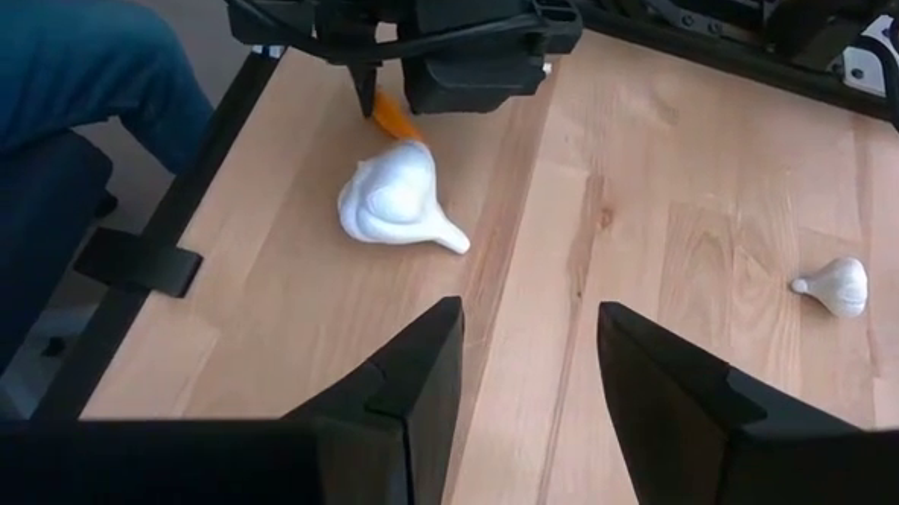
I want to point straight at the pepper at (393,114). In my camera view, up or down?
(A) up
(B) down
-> (A) up
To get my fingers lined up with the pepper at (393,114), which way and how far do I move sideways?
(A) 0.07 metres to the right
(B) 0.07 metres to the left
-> (B) 0.07 metres to the left
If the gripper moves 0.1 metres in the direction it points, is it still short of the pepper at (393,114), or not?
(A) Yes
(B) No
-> (A) Yes
